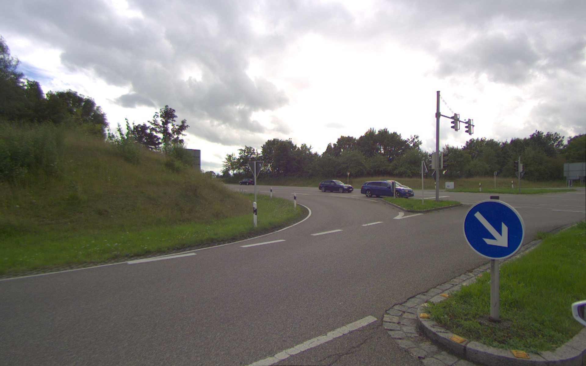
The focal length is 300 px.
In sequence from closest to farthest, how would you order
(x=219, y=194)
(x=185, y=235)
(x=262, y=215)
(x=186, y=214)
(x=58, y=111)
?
(x=185, y=235) → (x=186, y=214) → (x=262, y=215) → (x=219, y=194) → (x=58, y=111)

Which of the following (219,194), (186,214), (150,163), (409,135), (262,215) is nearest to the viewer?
(186,214)

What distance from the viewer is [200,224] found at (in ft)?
37.9

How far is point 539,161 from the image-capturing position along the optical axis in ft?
187

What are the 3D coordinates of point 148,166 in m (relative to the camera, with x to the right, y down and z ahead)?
(-8.04, -0.96, 16.49)

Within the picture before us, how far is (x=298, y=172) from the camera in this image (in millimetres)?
71618

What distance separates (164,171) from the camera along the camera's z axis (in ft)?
55.7

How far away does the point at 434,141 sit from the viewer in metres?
21.1

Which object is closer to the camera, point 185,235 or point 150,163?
point 185,235

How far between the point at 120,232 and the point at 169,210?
10.9 ft

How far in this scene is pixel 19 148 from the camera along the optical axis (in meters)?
11.4

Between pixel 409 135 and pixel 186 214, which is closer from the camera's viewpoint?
pixel 186 214

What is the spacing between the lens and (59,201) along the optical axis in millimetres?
10510

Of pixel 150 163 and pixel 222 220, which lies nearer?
pixel 222 220

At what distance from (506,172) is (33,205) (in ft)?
229

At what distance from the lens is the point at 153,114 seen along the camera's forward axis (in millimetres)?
31302

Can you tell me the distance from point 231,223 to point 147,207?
148 inches

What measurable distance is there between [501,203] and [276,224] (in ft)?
31.9

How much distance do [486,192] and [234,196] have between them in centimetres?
2028

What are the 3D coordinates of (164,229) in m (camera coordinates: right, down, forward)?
(-4.59, 1.51, 10.57)

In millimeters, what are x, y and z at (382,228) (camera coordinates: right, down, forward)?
(3162, 1497, 10842)

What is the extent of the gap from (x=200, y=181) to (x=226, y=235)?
10.2m

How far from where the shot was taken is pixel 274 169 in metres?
76.0
